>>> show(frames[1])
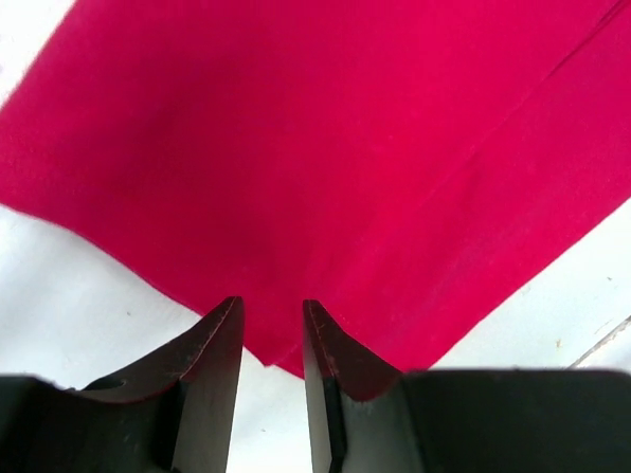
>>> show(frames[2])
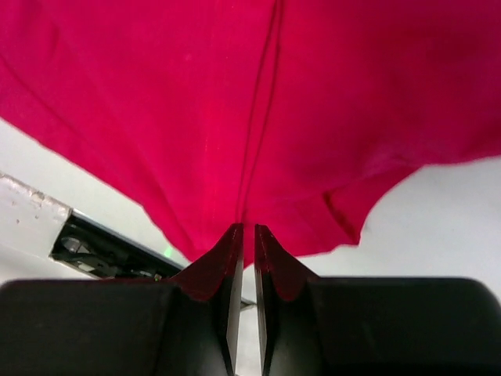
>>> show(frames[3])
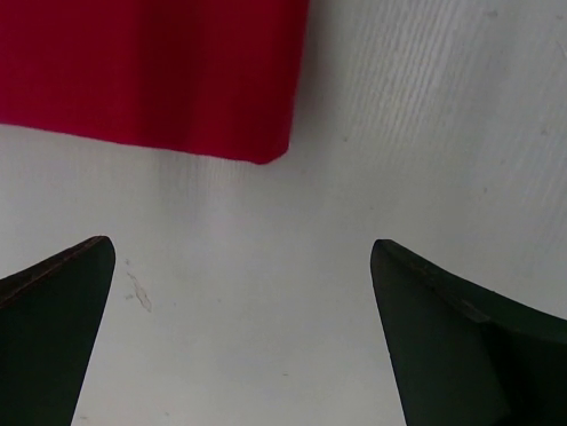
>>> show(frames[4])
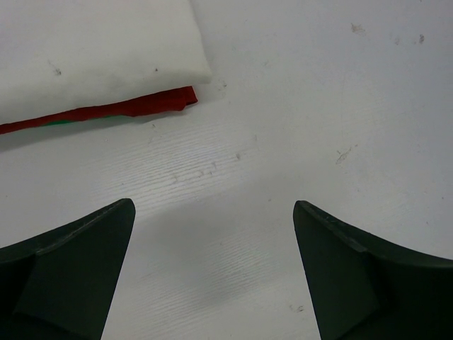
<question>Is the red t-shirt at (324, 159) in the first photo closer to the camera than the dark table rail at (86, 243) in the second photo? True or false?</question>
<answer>true</answer>
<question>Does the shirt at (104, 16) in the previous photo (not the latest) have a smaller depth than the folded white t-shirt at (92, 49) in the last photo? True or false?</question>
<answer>true</answer>
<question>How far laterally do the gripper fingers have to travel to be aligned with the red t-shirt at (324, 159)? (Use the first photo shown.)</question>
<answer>right by 0.020 m</answer>
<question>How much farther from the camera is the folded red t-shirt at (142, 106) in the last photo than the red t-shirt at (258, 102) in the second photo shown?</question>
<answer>0.133 m</answer>
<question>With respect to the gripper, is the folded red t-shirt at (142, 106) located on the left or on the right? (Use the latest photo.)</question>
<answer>left</answer>
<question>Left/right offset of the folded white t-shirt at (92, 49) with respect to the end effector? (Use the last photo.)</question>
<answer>left by 0.103 m</answer>
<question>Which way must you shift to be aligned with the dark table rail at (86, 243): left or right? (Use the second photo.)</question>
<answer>left</answer>
